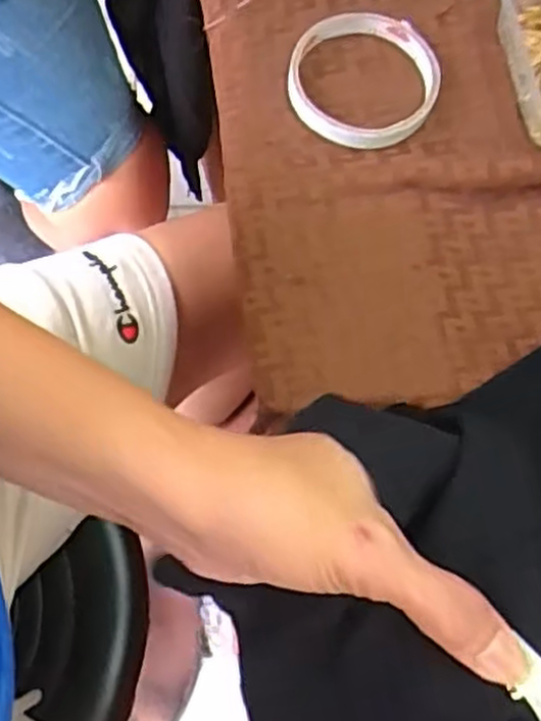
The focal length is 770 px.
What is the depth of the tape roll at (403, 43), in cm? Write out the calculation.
Edges: (286, 81), (441, 81)
True size ~ 8.8 cm
Apparent size = 441 - 286 = 155 px
Distance from the camera = focal length * true size / apparent size = 770 * 8.8 / 155 = 43.7 cm
